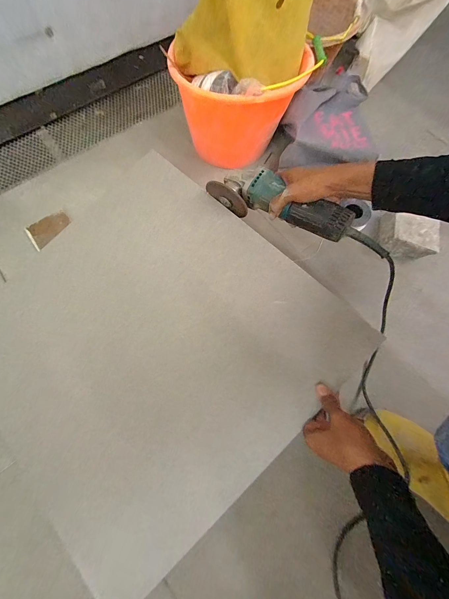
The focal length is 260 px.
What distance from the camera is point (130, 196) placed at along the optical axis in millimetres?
533

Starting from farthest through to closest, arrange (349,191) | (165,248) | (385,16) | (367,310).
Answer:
(385,16)
(367,310)
(165,248)
(349,191)

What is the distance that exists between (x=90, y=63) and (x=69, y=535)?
109.1 cm

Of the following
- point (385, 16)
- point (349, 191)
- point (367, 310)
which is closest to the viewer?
point (349, 191)

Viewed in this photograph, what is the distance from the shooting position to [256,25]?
1.571 feet

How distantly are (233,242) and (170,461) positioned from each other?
0.401 m

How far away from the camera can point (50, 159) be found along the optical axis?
68.4 centimetres

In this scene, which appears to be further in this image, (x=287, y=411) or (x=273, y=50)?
(x=273, y=50)

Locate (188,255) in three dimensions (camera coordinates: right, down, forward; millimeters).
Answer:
(-76, -88, 497)

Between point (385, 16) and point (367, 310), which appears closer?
point (367, 310)

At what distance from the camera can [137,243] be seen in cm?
50.8

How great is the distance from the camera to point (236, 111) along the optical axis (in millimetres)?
585

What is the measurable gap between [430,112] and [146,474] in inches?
47.97

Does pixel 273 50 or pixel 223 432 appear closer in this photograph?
pixel 223 432

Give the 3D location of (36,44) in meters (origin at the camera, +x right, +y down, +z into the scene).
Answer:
(-0.459, -0.619, 0.574)

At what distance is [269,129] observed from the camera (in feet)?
2.028

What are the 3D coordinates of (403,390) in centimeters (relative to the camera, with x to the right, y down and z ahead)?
(35.2, 18.2, 55.0)

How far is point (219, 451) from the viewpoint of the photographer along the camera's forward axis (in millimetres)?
422

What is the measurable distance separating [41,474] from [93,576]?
6.77 inches

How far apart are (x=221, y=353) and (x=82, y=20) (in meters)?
0.887

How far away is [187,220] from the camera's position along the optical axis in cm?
51.0

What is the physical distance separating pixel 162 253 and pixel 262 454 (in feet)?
1.296

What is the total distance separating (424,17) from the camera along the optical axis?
0.771 metres
